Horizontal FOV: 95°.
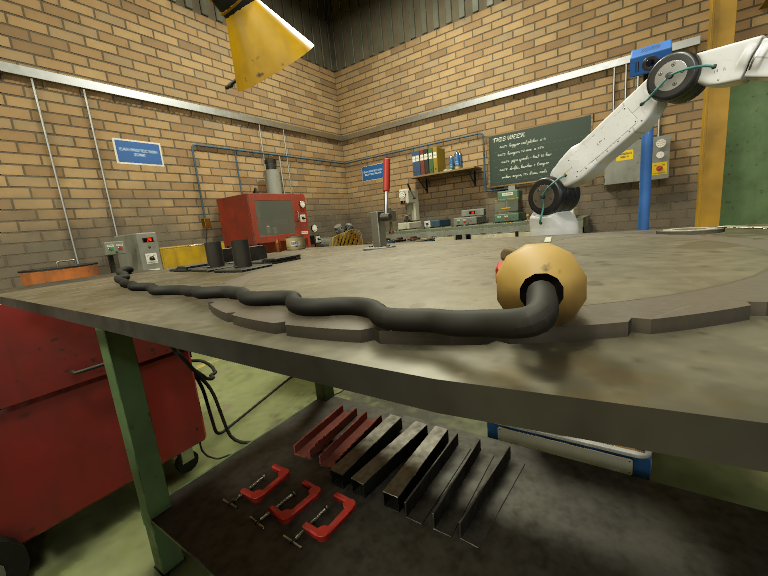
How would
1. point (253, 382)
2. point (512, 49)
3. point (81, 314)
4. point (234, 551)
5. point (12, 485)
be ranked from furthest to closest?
point (512, 49) → point (253, 382) → point (12, 485) → point (234, 551) → point (81, 314)

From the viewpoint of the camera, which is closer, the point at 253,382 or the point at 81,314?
the point at 81,314

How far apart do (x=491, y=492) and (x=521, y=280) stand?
1.011m

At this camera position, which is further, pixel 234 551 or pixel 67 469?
pixel 67 469

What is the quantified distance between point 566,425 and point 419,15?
569.3 cm

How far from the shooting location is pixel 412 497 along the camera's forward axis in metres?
0.965

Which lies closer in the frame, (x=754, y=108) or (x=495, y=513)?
(x=495, y=513)

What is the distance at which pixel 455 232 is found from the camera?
409.9 cm

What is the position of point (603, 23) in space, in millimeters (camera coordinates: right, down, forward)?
(2221, -2676, 3562)

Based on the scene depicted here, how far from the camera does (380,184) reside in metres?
5.396

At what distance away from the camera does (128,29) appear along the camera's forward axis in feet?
10.501

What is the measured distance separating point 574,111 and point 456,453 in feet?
13.384

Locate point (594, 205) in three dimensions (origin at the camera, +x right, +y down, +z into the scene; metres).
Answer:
(2.343, -0.918, 3.919)

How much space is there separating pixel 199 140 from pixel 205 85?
24.18 inches

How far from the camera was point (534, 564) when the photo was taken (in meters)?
0.792

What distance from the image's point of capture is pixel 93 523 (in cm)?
129.3

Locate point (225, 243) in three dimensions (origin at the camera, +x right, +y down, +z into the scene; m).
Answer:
(-1.775, -0.498, 3.942)

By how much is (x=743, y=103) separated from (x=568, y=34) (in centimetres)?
173.2

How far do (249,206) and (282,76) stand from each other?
7.305ft

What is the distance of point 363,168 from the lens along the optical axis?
5503 mm

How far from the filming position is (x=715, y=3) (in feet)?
8.124

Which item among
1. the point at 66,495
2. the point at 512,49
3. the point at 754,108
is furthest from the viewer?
the point at 512,49

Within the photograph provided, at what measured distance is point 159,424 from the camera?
1384 mm
